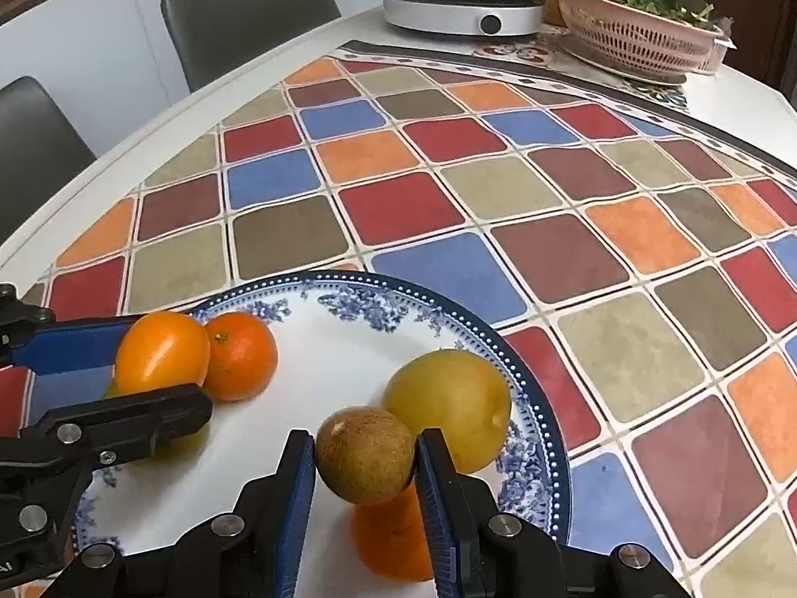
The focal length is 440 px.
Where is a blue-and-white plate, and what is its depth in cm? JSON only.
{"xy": [330, 304], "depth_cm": 22.0}
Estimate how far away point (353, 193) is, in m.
0.29
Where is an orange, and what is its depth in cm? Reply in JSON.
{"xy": [162, 350], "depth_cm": 12.7}
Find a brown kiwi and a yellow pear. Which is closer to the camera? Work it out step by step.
Brown kiwi: pixel (366, 454), depth: about 10.3 cm
Yellow pear: pixel (448, 408), depth: about 14.2 cm
Depths: 10.3 < 14.2
Closer to the camera: brown kiwi
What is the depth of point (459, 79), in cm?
41.3
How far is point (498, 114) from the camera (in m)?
0.35
